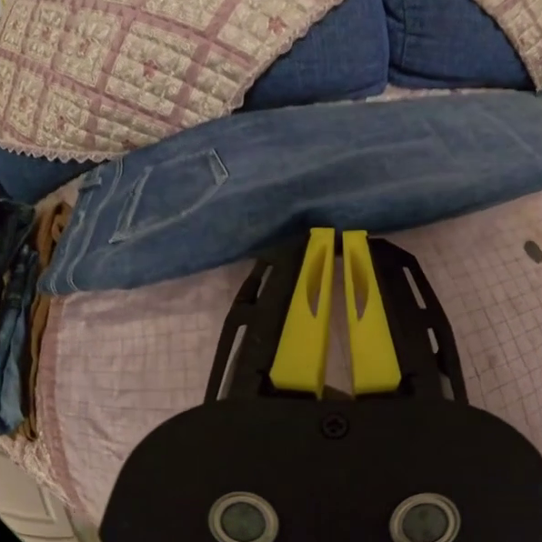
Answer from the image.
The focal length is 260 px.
Is the point at (115,200) more distant from the camera than 1 m? True or false? Answer: false
Tell me the distance from the camera to the point at (528,321). (in meters) Round it. Answer in a sentence. Answer: It's roughly 0.21 m from the lens.
Which one is closer up, the point at (400,38) or the point at (489,337)? Answer in a sentence. Answer: The point at (489,337) is nearer the lens.
